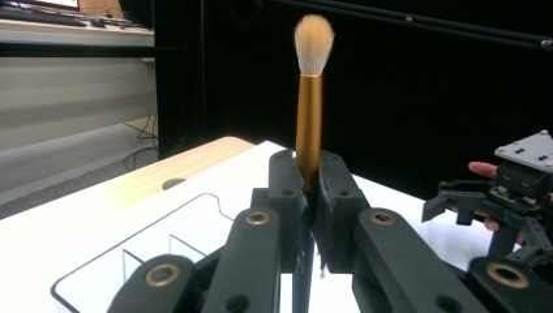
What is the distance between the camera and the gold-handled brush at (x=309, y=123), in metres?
0.093

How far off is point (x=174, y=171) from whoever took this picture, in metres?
0.503

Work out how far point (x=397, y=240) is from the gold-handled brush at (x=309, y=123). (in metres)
0.045

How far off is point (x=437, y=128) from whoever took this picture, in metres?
1.074

